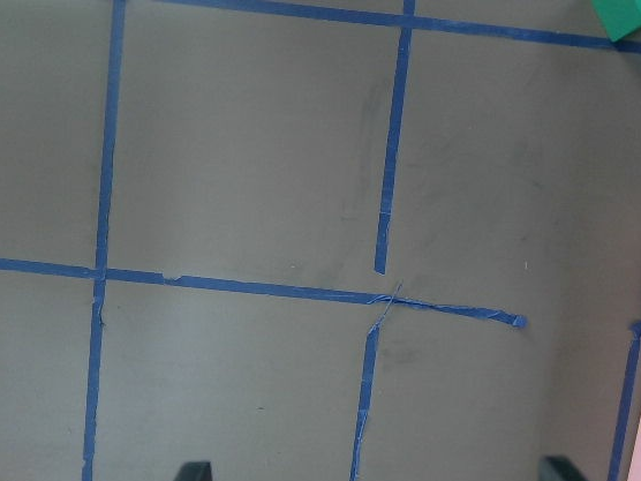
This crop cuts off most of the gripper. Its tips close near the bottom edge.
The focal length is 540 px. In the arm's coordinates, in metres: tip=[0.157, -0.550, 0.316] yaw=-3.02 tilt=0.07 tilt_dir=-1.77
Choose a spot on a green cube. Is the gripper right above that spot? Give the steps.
Green cube: at (623, 16)
Spot straight below the gripper: (341, 331)
Gap right in the image ≈ 0.228 m
Gap up in the image ≈ 0.252 m
Image right, in the arm's axes = (cos(yaw), sin(yaw)) = (cos(-3.02), sin(-3.02)) = (-0.993, -0.121)
Image up, in the arm's axes = (-sin(yaw), cos(yaw)) = (0.121, -0.993)
Move = gap right · image right + gap up · image up = 0.228 · (-0.993, -0.121) + 0.252 · (0.121, -0.993) = (-0.196, -0.278) m
Target = tip + move = (0.157, -0.550) + (-0.196, -0.278) = (-0.039, -0.828) m
Length of the move = √((-0.196)² + (-0.278)²) = 0.340 m
Lined up (within 0.02 m)? 0.340 ≥ 0.02, so no
